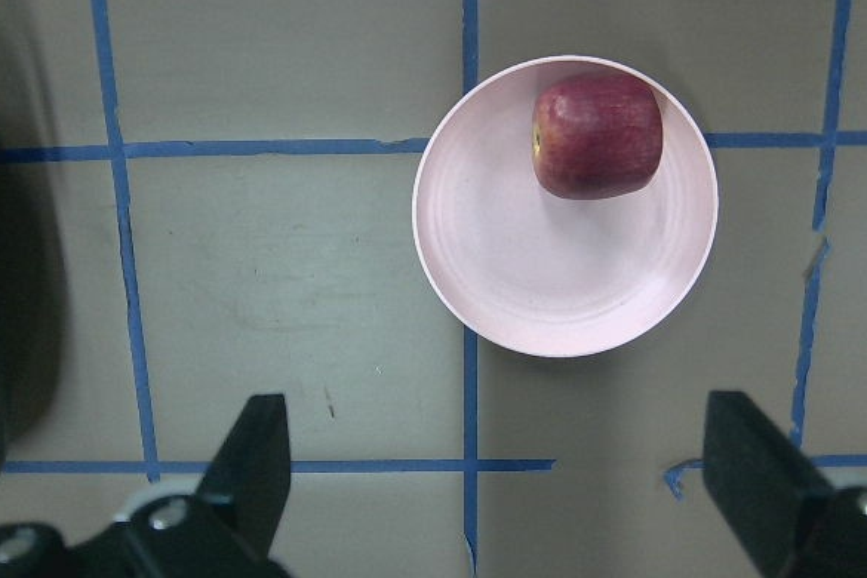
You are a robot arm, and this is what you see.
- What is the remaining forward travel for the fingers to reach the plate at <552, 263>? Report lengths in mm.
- 313mm ahead.
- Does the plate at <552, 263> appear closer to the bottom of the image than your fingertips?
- No.
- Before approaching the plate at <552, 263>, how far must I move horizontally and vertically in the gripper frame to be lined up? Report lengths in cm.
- Go 5.4cm to the right and 3.9cm down.
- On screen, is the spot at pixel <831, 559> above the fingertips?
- No.
